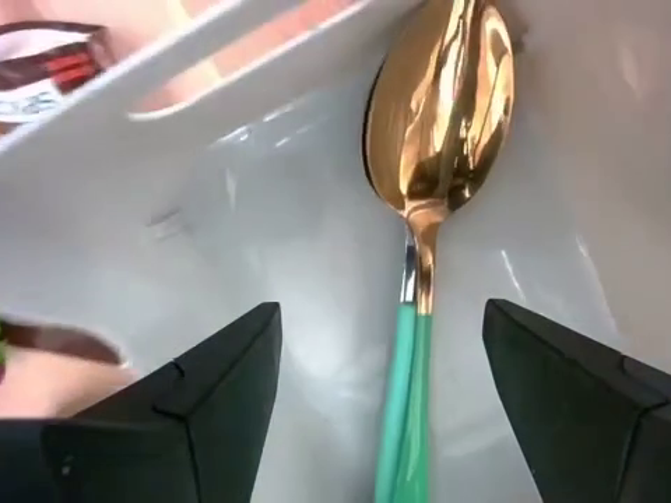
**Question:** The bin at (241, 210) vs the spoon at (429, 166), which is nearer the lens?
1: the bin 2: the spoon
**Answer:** 2

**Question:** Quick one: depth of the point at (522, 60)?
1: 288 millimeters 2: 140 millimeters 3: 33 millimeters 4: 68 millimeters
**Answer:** 2

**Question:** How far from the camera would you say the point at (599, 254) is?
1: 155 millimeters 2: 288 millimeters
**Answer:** 1

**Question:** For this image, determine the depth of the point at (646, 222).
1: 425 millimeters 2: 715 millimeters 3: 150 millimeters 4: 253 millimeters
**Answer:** 3

